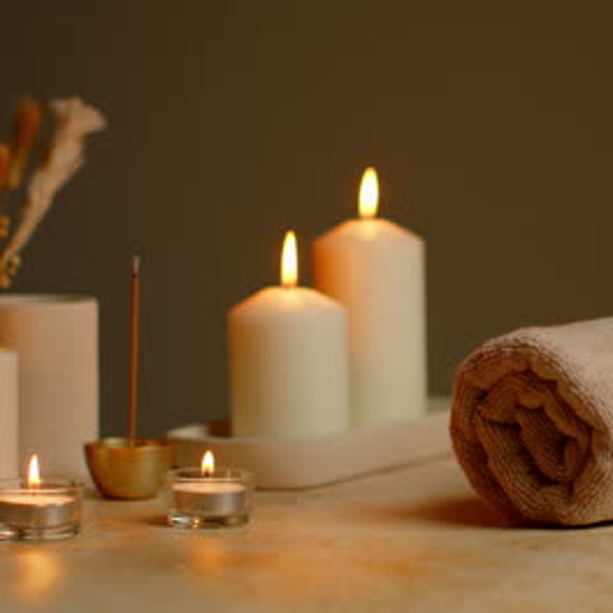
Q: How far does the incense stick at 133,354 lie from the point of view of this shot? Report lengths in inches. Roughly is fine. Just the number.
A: 63
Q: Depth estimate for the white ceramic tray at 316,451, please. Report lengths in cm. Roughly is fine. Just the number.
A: 163
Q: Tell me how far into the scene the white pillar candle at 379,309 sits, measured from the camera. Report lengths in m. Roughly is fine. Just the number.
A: 1.73
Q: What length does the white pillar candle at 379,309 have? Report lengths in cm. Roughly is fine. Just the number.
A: 16
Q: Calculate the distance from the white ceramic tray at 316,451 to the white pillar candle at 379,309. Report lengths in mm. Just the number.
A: 133
